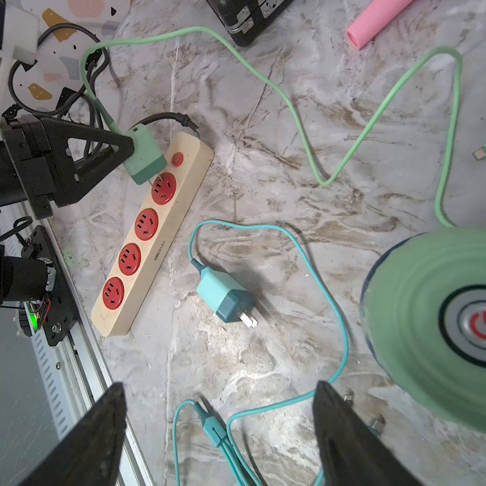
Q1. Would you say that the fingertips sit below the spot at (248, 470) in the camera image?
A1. no

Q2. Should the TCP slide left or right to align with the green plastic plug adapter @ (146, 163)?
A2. left

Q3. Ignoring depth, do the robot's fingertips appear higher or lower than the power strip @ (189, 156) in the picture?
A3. lower

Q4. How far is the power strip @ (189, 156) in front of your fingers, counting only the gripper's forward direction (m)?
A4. 0.253 metres

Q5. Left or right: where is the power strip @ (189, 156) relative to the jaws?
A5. left

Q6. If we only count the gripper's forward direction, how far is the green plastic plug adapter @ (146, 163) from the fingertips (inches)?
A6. 9.0 inches

